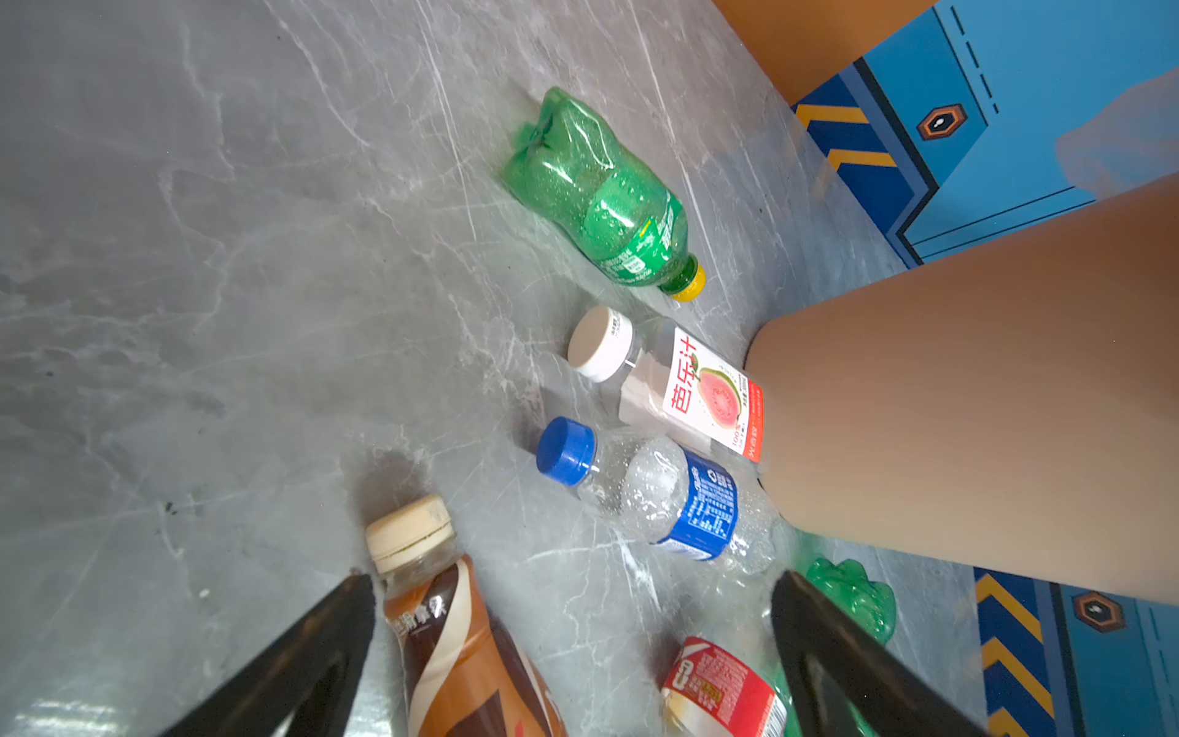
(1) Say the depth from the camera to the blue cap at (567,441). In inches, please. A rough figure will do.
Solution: 8 inches
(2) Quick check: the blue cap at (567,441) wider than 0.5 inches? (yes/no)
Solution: yes
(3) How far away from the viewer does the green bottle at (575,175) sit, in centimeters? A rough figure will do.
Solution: 21 centimeters
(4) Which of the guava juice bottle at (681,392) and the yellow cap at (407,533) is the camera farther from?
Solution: the guava juice bottle
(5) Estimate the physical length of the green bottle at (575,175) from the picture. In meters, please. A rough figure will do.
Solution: 0.16 meters
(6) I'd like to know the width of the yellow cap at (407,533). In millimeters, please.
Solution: 19 millimeters
